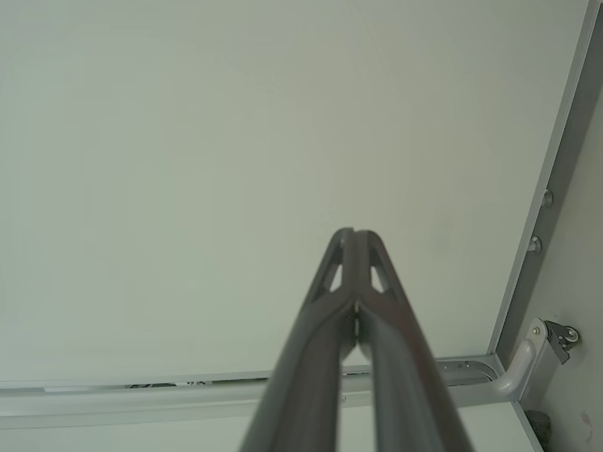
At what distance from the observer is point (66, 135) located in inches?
24.05

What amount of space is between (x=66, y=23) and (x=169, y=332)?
57.0cm

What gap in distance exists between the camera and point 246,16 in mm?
538

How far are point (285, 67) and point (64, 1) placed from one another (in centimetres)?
29.3

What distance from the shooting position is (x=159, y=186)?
66.3 cm

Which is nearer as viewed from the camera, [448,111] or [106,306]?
[448,111]

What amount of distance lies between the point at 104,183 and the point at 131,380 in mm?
485

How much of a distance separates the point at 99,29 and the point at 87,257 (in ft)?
1.27

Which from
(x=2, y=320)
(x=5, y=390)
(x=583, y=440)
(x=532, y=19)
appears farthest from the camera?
(x=5, y=390)

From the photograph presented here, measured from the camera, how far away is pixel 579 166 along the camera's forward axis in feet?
2.16

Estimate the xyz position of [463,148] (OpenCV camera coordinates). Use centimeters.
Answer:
(27.2, -13.0, 63.6)

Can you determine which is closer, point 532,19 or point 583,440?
point 532,19

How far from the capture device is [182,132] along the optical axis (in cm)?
61.8

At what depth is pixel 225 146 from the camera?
2.075ft

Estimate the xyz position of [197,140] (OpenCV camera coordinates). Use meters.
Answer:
(-0.159, -0.133, 0.625)

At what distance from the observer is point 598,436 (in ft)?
2.09

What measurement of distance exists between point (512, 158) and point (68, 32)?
694 millimetres

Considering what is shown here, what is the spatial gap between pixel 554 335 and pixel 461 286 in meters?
0.19

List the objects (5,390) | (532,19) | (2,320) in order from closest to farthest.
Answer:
(532,19) → (2,320) → (5,390)

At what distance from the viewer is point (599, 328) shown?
0.63m

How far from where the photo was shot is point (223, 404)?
82.4cm

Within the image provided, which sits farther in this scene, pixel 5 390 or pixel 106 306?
pixel 5 390

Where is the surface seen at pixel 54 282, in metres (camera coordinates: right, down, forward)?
(-0.442, 0.102, 0.758)
